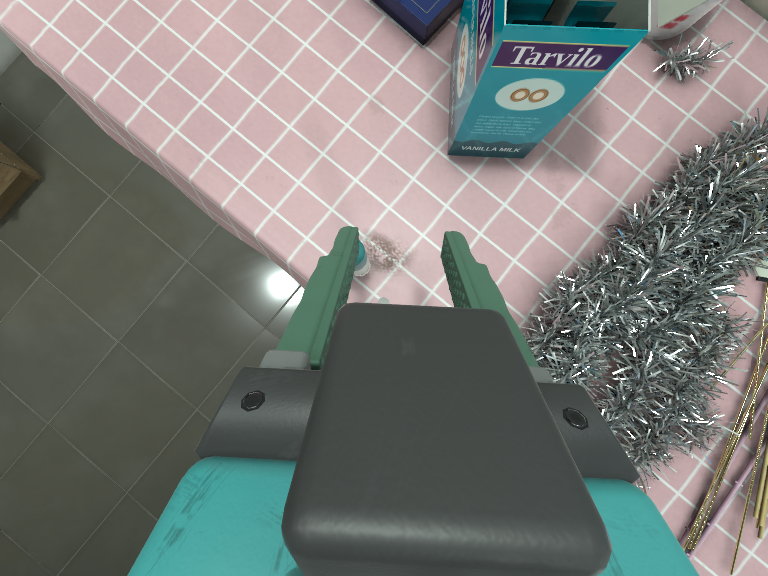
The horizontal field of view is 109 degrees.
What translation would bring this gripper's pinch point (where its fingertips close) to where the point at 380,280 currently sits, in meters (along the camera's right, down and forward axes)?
(-0.014, 0.019, 0.147)

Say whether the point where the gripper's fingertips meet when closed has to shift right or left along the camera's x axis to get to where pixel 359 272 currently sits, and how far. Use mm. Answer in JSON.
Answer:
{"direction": "left", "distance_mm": 34}

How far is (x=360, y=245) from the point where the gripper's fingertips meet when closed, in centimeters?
5.9

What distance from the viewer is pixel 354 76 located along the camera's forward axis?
0.32m

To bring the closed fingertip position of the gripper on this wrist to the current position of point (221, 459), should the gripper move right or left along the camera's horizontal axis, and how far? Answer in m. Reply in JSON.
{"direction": "left", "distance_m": 0.039}

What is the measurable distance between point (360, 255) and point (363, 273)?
0.253 feet

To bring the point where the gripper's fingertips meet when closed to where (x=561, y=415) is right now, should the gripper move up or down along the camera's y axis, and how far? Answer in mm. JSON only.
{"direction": "down", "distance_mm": 55}

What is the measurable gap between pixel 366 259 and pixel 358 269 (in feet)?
0.04

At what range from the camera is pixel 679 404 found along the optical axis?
0.29 meters

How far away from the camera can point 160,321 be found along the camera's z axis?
1061 millimetres

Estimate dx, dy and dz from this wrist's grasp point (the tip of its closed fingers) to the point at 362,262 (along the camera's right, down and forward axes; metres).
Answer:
(-0.028, 0.007, 0.062)

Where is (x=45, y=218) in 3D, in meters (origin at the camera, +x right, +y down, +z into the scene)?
(-1.325, -0.272, 1.077)

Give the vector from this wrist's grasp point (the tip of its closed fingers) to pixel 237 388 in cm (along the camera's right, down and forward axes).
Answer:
(-4.2, 5.0, -10.6)

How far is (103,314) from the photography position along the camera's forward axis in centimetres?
106.2

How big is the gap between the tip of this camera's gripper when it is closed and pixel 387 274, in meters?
0.15

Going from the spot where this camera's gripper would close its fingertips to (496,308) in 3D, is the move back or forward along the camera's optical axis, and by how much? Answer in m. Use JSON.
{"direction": "back", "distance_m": 0.064}

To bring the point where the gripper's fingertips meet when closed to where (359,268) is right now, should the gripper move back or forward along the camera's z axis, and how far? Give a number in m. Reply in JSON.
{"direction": "forward", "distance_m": 0.077}

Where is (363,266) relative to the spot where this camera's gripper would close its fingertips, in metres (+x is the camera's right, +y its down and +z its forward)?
(-0.029, 0.009, 0.082)

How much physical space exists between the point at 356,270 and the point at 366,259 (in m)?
0.01

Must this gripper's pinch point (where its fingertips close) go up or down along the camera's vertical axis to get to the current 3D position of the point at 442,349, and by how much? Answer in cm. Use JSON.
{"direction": "down", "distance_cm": 3.7}
